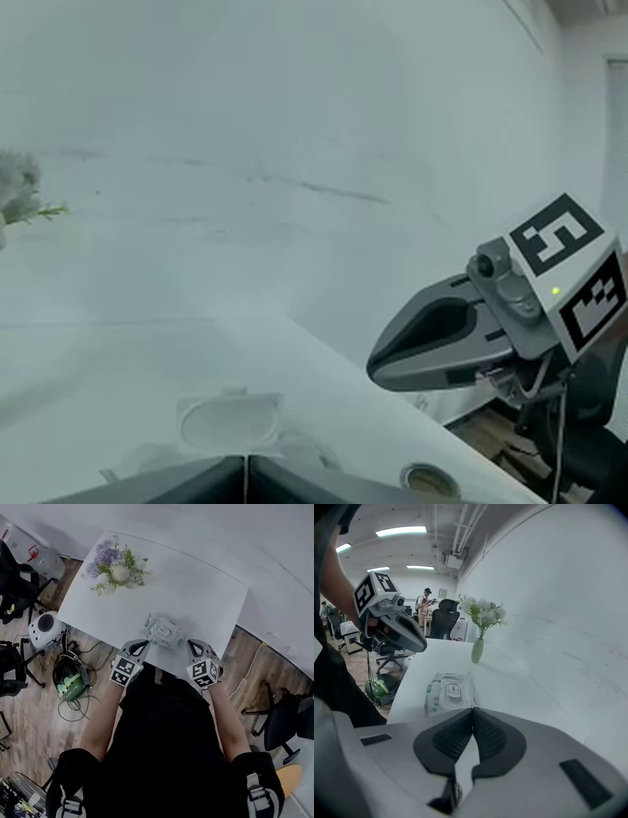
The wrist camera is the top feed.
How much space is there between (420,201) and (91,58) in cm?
95.2

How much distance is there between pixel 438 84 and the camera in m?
0.981

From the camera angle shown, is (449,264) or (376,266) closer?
(376,266)

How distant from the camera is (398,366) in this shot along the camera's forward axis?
8.40 inches

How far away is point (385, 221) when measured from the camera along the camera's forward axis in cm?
91.4

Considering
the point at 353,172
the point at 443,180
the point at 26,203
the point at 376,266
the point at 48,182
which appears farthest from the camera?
the point at 443,180

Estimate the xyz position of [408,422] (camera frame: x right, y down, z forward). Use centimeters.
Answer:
(15.2, 24.7, 40.2)

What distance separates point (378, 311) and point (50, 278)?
90.8 centimetres

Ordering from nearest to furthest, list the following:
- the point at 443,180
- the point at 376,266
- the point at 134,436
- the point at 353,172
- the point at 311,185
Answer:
1. the point at 134,436
2. the point at 311,185
3. the point at 353,172
4. the point at 376,266
5. the point at 443,180

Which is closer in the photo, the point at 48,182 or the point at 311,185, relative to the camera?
the point at 48,182

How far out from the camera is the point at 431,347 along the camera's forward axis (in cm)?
21.4

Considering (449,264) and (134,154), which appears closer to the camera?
(134,154)

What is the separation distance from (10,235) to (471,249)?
1.501m

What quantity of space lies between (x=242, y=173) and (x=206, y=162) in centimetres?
8.5

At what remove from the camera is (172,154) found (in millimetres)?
542

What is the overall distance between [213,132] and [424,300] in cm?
52.6

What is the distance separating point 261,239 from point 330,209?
0.208 meters

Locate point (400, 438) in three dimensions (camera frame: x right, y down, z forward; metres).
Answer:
(0.130, 0.247, 0.361)

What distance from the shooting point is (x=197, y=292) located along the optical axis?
1.994 feet

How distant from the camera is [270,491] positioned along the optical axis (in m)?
0.075

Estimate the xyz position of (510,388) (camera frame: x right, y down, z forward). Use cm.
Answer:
(16.9, 10.4, 21.7)

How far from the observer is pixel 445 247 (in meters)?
1.138

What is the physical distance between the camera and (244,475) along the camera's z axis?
8.3 cm
